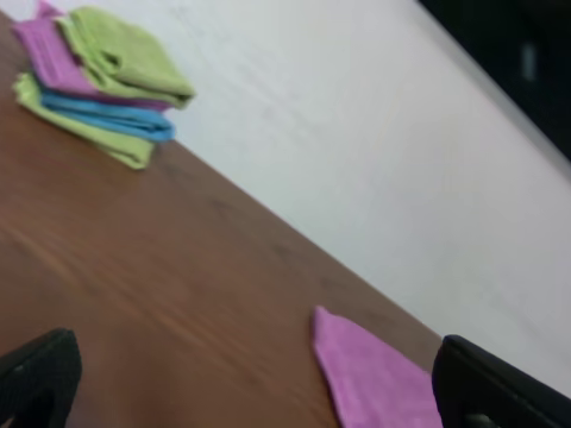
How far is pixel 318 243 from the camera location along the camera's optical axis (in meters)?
0.724

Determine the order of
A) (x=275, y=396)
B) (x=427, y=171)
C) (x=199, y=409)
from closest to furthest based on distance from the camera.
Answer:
(x=199, y=409) → (x=275, y=396) → (x=427, y=171)

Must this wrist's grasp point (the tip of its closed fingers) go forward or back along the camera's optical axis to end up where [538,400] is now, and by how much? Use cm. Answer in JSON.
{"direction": "back", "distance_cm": 2.7}

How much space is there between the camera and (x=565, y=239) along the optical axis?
0.748m

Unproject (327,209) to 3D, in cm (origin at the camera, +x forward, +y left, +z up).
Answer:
(69.5, -7.3, 0.7)

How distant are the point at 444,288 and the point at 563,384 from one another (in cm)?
41.4

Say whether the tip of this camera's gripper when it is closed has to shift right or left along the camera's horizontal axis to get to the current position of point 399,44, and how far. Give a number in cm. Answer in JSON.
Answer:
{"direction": "right", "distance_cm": 17.6}

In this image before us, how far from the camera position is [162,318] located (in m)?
0.322

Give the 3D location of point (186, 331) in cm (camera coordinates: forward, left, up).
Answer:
(33.3, 8.7, -10.3)

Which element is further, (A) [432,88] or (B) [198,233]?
(A) [432,88]

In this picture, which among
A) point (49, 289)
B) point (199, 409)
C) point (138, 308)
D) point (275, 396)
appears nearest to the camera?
point (49, 289)

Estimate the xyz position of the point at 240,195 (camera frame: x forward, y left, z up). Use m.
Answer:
(0.616, 0.072, 0.030)

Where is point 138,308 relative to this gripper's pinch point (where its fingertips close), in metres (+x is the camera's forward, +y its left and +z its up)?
(0.217, 0.114, -0.045)

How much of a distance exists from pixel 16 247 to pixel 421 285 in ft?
2.289

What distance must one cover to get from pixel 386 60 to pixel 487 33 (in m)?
0.150

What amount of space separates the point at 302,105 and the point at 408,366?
42.8cm

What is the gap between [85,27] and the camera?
1.263 feet

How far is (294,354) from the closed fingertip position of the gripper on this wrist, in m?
0.346

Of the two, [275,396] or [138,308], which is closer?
[138,308]

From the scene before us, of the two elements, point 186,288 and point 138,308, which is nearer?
point 138,308

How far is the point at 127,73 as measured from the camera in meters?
0.396

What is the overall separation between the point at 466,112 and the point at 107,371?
2.033 ft

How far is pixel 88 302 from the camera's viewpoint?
0.282 meters

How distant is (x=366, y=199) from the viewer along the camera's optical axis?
69.0 centimetres

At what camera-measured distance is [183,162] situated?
559 mm

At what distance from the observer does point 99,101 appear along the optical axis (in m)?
0.404

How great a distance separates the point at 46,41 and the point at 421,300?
0.749 meters
